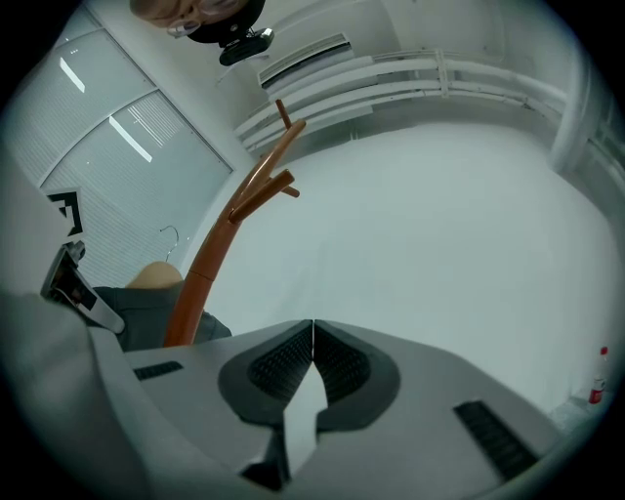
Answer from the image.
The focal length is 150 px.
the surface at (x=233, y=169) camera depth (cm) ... 107.1
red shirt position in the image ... not in the image
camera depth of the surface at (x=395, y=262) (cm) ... 48.9
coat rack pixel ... (x=220, y=245)
